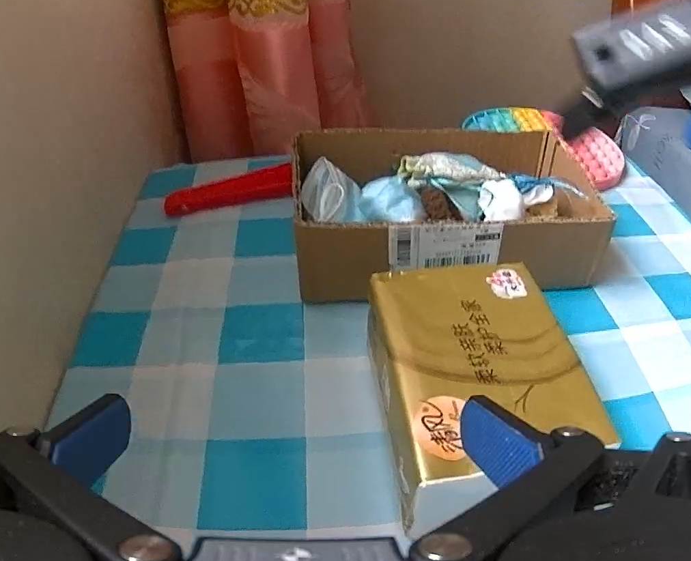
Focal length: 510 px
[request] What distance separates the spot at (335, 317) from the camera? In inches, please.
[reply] 14 inches
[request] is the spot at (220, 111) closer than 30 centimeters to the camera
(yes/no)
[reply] no
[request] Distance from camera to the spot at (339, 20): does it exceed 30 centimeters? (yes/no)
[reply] yes
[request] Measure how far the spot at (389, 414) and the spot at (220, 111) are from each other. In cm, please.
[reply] 51 centimeters
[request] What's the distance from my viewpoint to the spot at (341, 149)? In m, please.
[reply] 0.42 meters
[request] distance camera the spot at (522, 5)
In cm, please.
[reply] 104 centimeters
